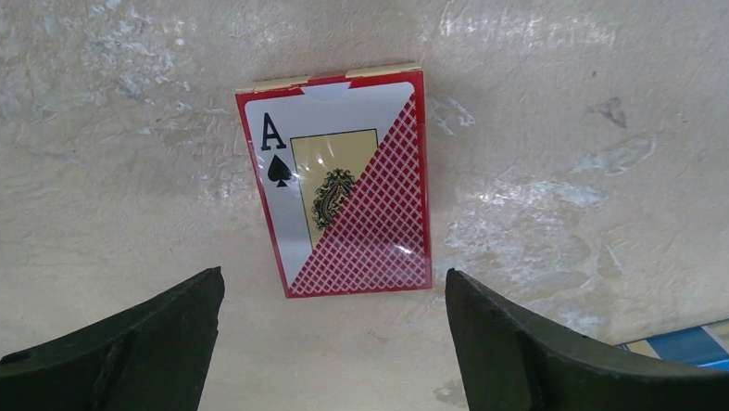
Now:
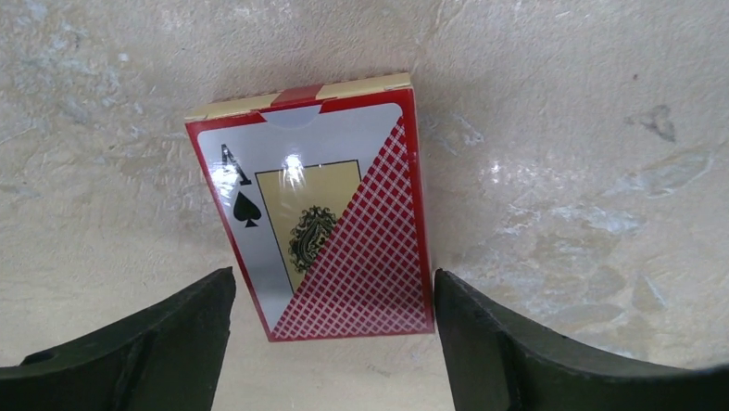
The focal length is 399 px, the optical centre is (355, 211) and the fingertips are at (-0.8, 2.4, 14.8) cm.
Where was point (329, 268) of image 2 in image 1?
[346, 225]
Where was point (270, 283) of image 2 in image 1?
[293, 238]
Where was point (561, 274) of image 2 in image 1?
[538, 242]
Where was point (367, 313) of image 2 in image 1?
[375, 268]
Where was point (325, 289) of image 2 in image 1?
[340, 246]
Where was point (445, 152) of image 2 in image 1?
[443, 132]
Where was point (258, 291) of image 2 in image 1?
[281, 247]
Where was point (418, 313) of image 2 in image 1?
[419, 268]
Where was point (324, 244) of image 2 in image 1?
[343, 203]
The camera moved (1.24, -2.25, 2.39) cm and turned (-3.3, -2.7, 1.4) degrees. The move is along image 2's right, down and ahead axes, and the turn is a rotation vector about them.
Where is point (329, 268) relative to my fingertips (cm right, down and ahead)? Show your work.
Match in image 1: (346, 225)
Lens distortion: small
With the camera's turn undone = (346, 225) rotated by (3.3, 2.7, -1.4) degrees = (365, 202)
Disparity in y = 202 − 268 = -66 px
Pixels from centre = 202 − 211 = -9 px
Depth = (focal length × move down − pixels from centre × move ahead) / disparity = (399 × (-2.25) − (-9) × 2.39) / (-66) = (-897.75 − (-21.51)) / (-66) = -876.24 / (-66) = 13.3 cm
Right of the camera = (x − centre x) × depth / focal length = (329 − 355) × 13.3 / 399 = -0.9 cm
Down from the camera = (y − centre y) × depth / focal length = (268 − 211) × 13.3 / 399 = 1.9 cm
Offset = (right, down, depth) − fingertips = (-0.9, 1.9, 13.3) − (-0.8, 2.4, 14.8) = (-0.1, -0.5, -1.5) cm
Between the fingers? maybe
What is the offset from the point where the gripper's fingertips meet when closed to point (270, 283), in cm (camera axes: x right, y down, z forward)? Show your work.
Match in image 1: (293, 238)
Lens distortion: small
With the camera's turn undone = (293, 238) rotated by (3.3, 2.7, -1.4) degrees = (313, 216)
Disparity in y = 216 − 283 = -67 px
Pixels from centre = 216 − 211 = 5 px
Depth = (focal length × move down − pixels from centre × move ahead) / disparity = (399 × (-2.25) − 5 × 2.39) / (-67) = (-897.75 − 11.95) / (-67) = -909.7 / (-67) = 13.6 cm
Right of the camera = (x − centre x) × depth / focal length = (270 − 355) × 13.6 / 399 = -2.9 cm
Down from the camera = (y − centre y) × depth / focal length = (283 − 211) × 13.6 / 399 = 2.5 cm
Offset = (right, down, depth) − fingertips = (-2.9, 2.5, 13.6) − (-0.8, 2.4, 14.8) = (-2.1, 0.1, -1.2) cm
Between the fingers? maybe
